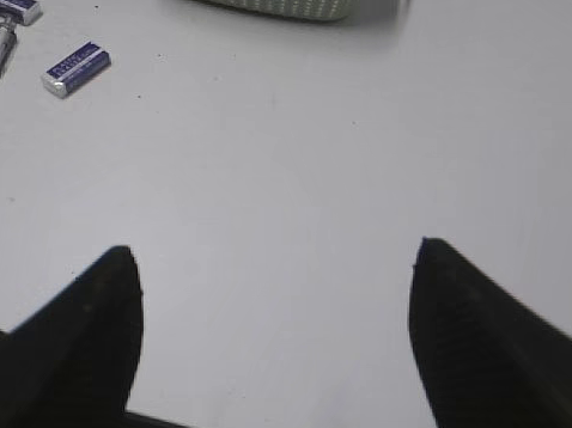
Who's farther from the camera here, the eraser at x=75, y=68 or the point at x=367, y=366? The eraser at x=75, y=68, it's more distant.
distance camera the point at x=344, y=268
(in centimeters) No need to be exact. Looks like 38 centimeters.
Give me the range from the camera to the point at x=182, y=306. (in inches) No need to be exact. Estimated at 14 inches.
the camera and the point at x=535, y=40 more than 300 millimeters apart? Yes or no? Yes
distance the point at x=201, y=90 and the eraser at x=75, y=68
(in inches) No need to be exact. About 4 inches.
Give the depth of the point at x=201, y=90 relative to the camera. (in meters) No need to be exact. It's roughly 0.44 meters from the lens.
